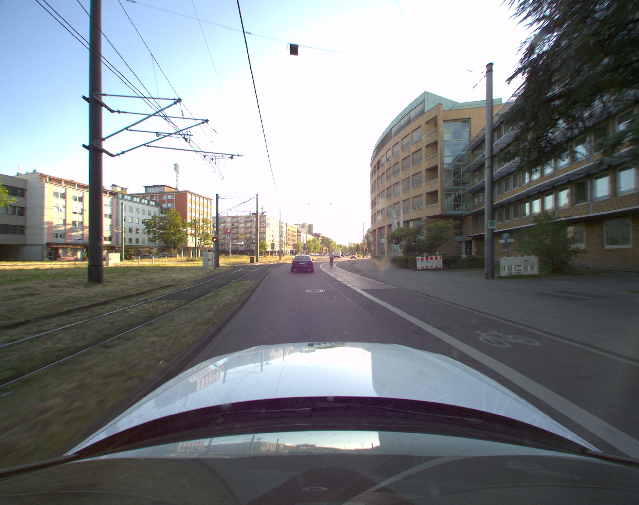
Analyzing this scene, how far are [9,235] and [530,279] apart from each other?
273 feet

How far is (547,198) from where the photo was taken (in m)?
20.4

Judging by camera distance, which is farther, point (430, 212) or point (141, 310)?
point (430, 212)

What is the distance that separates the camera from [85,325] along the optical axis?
16.1ft

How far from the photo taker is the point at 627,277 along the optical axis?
440 inches

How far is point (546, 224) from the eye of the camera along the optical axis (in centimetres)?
1324

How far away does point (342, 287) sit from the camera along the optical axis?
10359 millimetres

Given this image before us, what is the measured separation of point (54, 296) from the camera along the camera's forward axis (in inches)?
251

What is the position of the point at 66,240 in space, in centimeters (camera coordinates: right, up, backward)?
(-5751, 234, -5343)

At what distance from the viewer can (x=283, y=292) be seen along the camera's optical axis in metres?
9.30

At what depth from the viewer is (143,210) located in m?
71.8

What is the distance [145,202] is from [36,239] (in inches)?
1016

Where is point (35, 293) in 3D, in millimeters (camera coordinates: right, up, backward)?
(-7821, -1144, -6482)

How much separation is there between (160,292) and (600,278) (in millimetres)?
19057

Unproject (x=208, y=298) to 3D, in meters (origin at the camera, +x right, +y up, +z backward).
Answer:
(-3.54, -1.45, -7.36)

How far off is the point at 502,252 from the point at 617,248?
1307cm

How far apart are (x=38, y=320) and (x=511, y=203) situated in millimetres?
33436

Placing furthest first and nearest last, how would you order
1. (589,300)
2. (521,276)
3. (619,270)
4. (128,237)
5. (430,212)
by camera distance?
(128,237) > (430,212) > (619,270) > (521,276) > (589,300)

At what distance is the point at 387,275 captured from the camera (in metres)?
16.3

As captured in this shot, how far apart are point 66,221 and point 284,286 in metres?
70.8

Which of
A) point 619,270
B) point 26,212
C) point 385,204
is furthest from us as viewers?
point 26,212

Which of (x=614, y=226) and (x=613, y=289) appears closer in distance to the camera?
(x=613, y=289)

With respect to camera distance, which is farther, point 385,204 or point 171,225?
point 171,225
